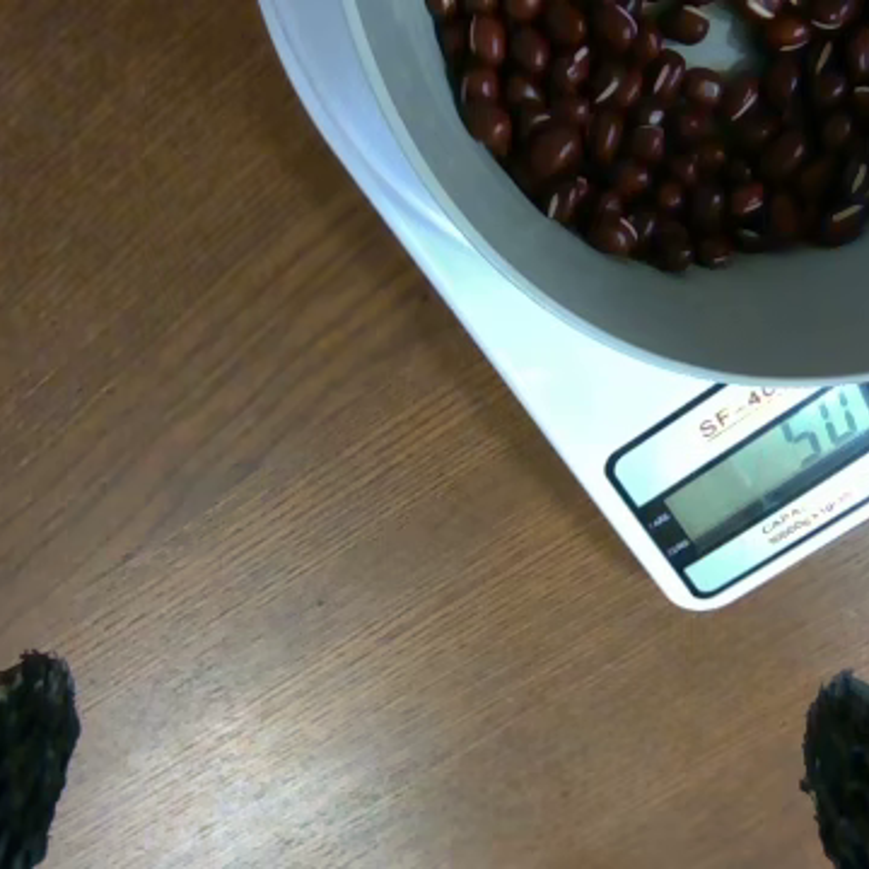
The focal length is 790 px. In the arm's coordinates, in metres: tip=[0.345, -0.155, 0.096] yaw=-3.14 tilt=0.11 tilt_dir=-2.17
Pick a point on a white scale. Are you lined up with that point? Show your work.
White scale: pixel (730, 471)
Spot straight below the gripper: (427, 418)
Error right in the image ≈ 0.071 m
Error up in the image ≈ -0.007 m
Image right, in the arm's axes = (cos(yaw), sin(yaw)) = (cos(-3.14), sin(-3.14)) = (-1.000, -0.002)
Image up, in the arm's axes = (-sin(yaw), cos(yaw)) = (0.002, -1.000)
Move = error right × image right + error up × image up = 0.071 × (-1.000, -0.002) + (-0.007) × (0.002, -1.000) = (-0.071, 0.007) m
Target = tip + move = (0.345, -0.155) + (-0.071, 0.007) = (0.274, -0.148) m
Distance to move = √((-0.071)² + 0.007²) = 0.071 m
Lined up (within 0.02 m)? 0.071 ≥ 0.02, so no
